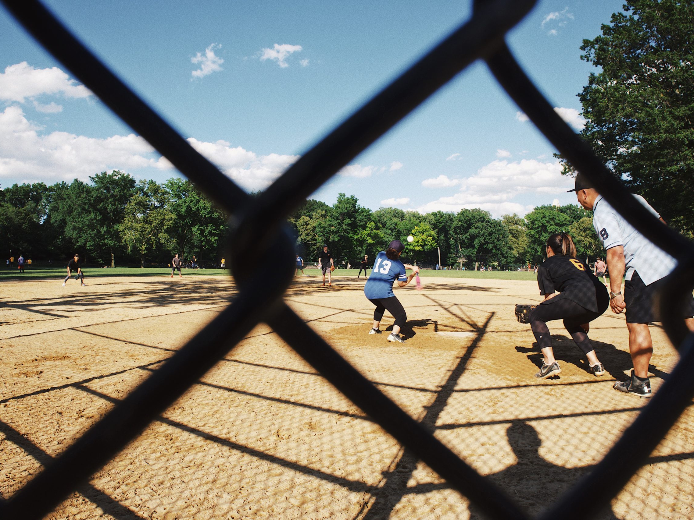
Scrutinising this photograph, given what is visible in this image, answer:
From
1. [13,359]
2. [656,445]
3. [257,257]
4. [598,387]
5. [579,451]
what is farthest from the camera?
[13,359]

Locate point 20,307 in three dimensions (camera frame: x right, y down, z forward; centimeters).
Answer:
(-749, 109, 974)

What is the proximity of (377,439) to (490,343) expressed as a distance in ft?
11.4

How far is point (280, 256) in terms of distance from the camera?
0.51 meters

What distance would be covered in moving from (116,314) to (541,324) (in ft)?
26.9

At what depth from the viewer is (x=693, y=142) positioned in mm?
19077

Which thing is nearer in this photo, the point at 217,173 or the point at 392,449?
the point at 217,173

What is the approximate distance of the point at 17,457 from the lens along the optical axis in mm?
2524

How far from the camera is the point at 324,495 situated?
6.92 feet

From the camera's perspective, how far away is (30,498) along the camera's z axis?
47 cm

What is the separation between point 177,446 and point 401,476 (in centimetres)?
140

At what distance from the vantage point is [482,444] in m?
2.62

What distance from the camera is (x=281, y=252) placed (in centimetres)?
51

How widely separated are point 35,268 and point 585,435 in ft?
180

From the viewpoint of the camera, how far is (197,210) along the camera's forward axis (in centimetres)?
1206

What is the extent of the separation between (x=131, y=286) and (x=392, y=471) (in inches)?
705

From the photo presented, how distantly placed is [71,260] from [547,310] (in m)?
19.6

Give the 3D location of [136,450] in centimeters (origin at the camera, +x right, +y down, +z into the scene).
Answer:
(-129, 117, 260)

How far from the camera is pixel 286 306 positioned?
53cm

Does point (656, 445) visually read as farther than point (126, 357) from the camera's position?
No

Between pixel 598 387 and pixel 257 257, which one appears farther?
pixel 598 387

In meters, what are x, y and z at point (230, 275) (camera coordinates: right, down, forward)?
(-0.14, 0.02, 0.49)

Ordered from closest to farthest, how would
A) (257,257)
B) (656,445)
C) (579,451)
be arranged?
(257,257), (656,445), (579,451)
